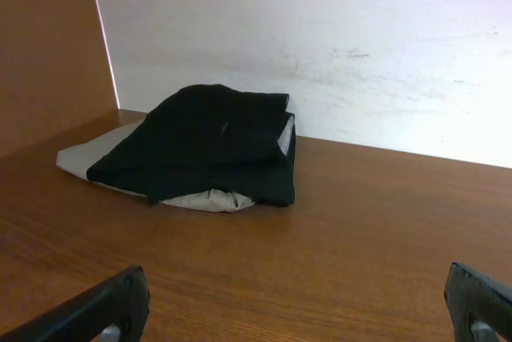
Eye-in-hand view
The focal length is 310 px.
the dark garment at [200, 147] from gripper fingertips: 39.4 cm
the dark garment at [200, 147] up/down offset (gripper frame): down: 9.6 cm
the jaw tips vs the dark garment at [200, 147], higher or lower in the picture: lower
